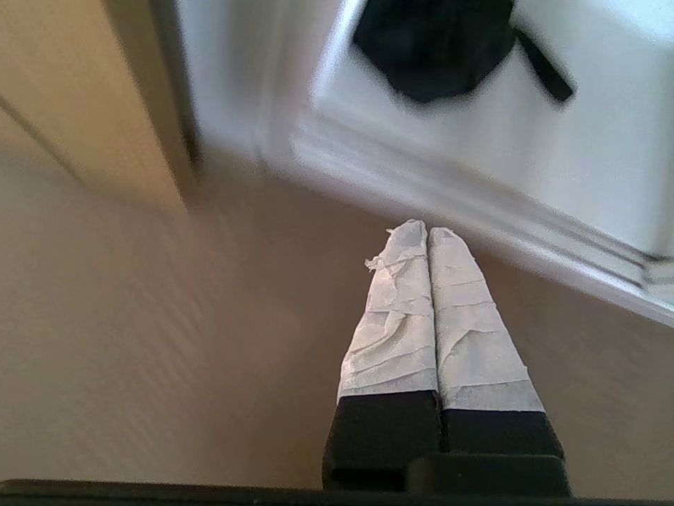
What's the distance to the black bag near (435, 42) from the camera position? 73.5 cm
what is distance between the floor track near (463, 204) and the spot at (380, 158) 17.2 cm
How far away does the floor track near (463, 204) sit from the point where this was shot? 79.9 cm
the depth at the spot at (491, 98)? 84.0 cm
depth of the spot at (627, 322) 94.9 cm
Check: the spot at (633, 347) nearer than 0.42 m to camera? no
